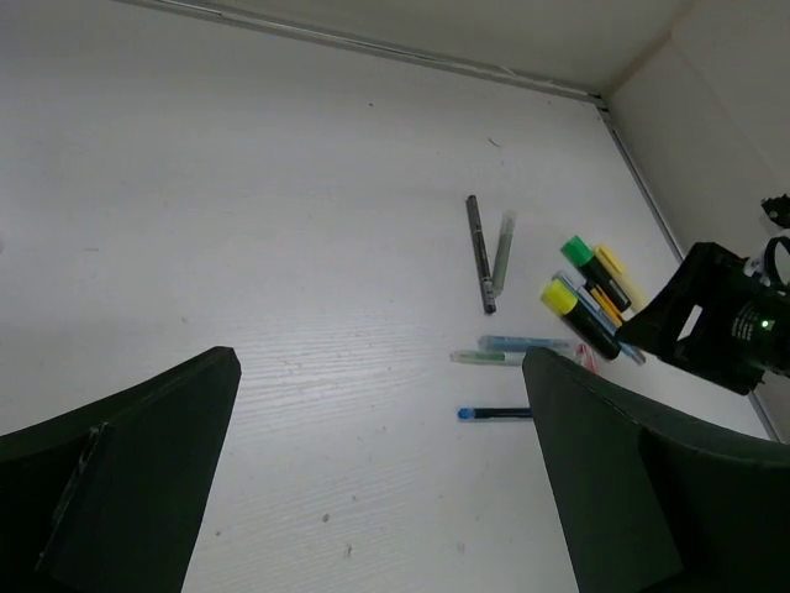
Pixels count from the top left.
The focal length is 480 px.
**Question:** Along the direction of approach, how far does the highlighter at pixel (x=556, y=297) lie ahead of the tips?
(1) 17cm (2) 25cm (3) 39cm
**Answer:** (2)

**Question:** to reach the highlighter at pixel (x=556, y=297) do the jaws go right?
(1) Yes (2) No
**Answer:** (1)

